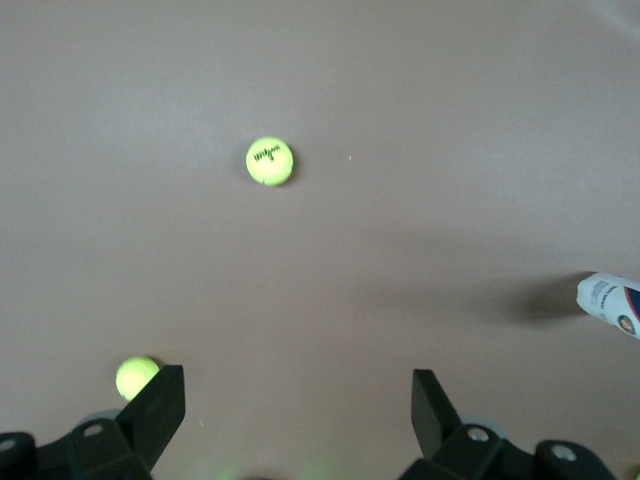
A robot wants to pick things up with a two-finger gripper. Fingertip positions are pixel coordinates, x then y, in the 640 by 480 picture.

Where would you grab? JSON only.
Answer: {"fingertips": [[263, 190], [279, 133]]}

